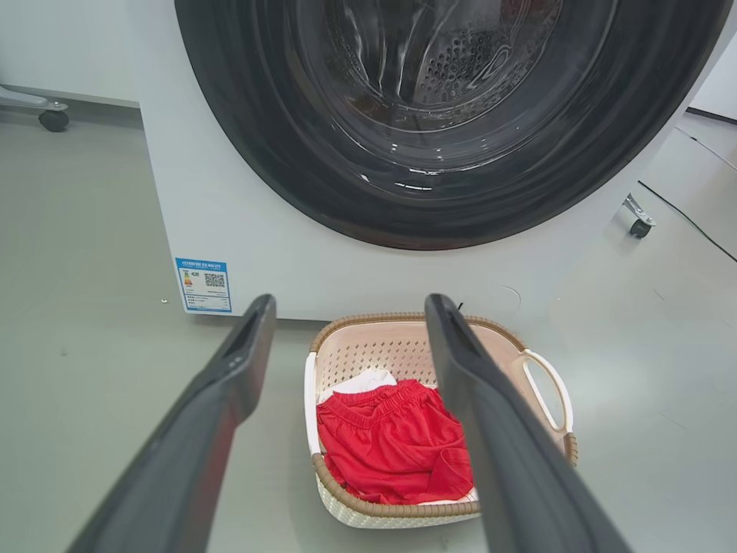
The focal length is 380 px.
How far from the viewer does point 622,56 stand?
0.39 meters

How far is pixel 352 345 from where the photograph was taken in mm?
505

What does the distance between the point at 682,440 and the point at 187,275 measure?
870 millimetres

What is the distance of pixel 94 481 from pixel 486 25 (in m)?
0.68

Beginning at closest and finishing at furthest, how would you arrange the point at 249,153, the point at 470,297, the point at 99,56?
1. the point at 249,153
2. the point at 470,297
3. the point at 99,56

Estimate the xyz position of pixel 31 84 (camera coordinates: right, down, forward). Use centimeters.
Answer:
(-95.8, -55.0, 99.9)

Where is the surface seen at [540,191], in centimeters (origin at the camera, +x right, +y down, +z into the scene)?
(20.5, -10.1, 45.9)

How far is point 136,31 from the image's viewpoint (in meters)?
0.34

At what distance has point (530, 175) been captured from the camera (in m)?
0.45

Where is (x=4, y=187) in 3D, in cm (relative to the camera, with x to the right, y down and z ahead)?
(-81.3, -20.3, 77.7)

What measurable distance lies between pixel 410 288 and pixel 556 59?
1.094ft

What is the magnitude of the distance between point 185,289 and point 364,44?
41.2cm

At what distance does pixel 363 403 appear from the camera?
50.5cm

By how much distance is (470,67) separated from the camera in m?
0.42

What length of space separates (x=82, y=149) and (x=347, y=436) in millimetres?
1037

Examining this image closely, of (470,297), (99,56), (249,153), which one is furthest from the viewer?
(99,56)

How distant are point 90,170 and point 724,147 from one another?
126.92 inches

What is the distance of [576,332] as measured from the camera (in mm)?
788

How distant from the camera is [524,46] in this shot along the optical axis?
41.2 centimetres

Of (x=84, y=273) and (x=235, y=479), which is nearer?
(x=235, y=479)

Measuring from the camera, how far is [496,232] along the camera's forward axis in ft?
1.57

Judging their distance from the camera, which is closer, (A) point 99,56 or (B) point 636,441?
(B) point 636,441

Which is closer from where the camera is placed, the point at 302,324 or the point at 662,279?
the point at 302,324
